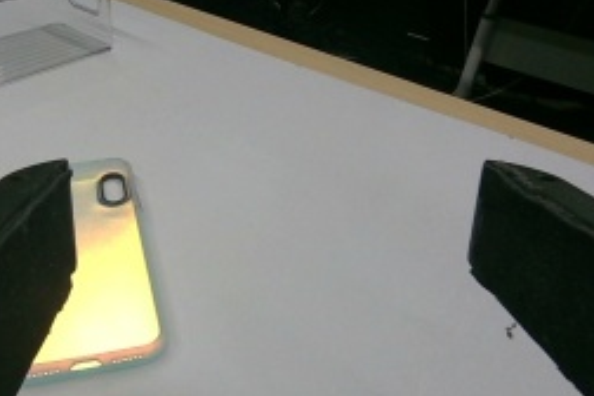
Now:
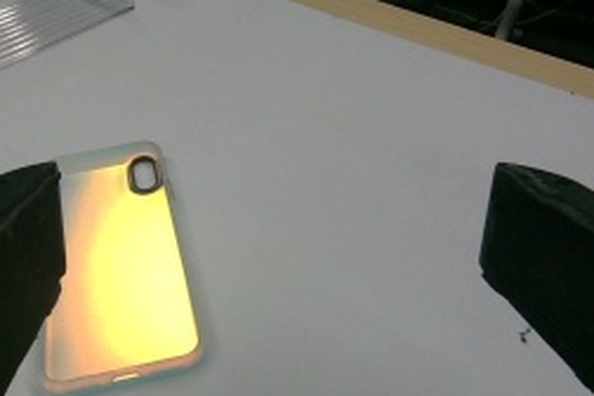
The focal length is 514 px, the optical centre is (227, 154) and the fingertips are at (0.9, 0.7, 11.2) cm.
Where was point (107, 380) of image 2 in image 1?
[65, 368]
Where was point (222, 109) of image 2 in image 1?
[191, 137]
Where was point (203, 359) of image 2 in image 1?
[164, 351]
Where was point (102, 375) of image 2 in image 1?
[60, 363]
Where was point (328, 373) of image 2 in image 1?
[286, 366]
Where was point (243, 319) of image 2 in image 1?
[205, 316]
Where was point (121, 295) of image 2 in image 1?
[84, 292]
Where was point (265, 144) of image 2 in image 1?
[230, 168]
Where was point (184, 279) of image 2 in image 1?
[148, 280]
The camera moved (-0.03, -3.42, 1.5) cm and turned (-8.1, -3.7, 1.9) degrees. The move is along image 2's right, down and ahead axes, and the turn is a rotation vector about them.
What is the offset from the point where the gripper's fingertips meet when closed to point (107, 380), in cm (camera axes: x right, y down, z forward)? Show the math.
In image 1: (65, 368)
Lens distortion: small
Without the rotation = (65, 368) rotated by (8.1, 3.7, -1.9) degrees = (113, 288)
Disparity in y = 288 - 380 = -92 px
Pixels from centre = 288 - 154 = 134 px
Depth = (focal length · move down - pixels from centre · move ahead) / disparity = (514 · (-3.42) - 134 · 1.5) / (-92) = (-1757.88 - 201) / (-92) = -1958.88 / (-92) = 21.3 cm
Right of the camera = (x - centre x) · depth / focal length = (107 - 227) · 21.3 / 514 = -5.0 cm
Down from the camera = (y - centre y) · depth / focal length = (380 - 154) · 21.3 / 514 = 9.4 cm
Offset = (right, down, depth) - fingertips = (-5.0, 9.4, 21.3) - (0.9, 0.7, 11.2) = (-5.9, 8.7, 10.1) cm
Between the fingers? no
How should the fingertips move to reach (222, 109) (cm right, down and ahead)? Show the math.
In image 1: (191, 137)
Lens distortion: small
Without the rotation = (191, 137) rotated by (8.1, 3.7, -1.9) degrees = (222, 64)
Disparity in y = 64 - 109 = -45 px
Pixels from centre = 64 - 154 = -90 px
Depth = (focal length · move down - pixels from centre · move ahead) / disparity = (514 · (-3.42) - (-90) · 1.5) / (-45) = (-1757.88 - (-135)) / (-45) = -1622.88 / (-45) = 36.1 cm
Right of the camera = (x - centre x) · depth / focal length = (222 - 227) · 36.1 / 514 = -0.4 cm
Down from the camera = (y - centre y) · depth / focal length = (109 - 154) · 36.1 / 514 = -3.2 cm
Offset = (right, down, depth) - fingertips = (-0.4, -3.2, 36.1) - (0.9, 0.7, 11.2) = (-1.3, -3.9, 24.9) cm
Between the fingers? no
